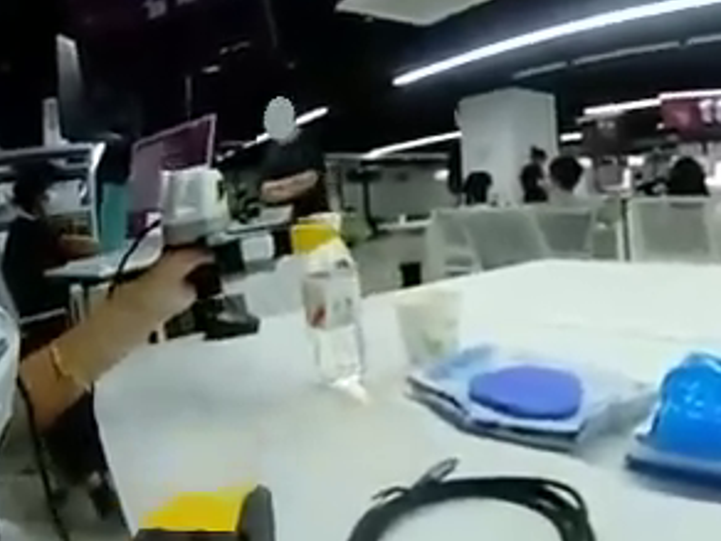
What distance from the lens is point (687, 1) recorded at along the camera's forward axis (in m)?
3.423

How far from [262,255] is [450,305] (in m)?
0.202

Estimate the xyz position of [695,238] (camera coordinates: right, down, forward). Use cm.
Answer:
(194.6, -19.3, 261.4)

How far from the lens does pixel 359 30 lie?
16.454ft

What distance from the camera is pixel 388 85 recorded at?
18.404ft

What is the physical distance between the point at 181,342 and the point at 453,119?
498.8 cm

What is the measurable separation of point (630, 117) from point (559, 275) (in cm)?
439.3

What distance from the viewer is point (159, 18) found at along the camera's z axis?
1.006 metres

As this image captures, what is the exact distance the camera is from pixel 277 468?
38.6 cm

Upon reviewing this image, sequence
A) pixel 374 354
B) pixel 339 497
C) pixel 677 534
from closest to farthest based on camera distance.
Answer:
pixel 677 534, pixel 339 497, pixel 374 354

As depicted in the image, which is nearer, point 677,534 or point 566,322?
point 677,534

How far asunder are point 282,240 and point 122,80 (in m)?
0.924

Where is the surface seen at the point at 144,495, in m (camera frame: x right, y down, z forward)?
(-0.179, 0.164, 0.354)

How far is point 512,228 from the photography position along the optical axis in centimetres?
219.1

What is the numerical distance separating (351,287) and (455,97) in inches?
206.31

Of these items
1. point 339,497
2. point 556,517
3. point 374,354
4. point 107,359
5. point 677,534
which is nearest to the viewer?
point 677,534

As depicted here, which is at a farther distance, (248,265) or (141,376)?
(141,376)

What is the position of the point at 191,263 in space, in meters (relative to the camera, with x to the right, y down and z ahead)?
(-0.175, -0.007, 0.515)

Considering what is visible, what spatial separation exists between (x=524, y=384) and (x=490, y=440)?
0.268 feet

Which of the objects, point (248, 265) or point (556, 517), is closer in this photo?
point (556, 517)

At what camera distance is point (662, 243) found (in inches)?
111.35

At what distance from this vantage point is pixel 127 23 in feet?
3.373

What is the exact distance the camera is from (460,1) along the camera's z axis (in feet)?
13.367
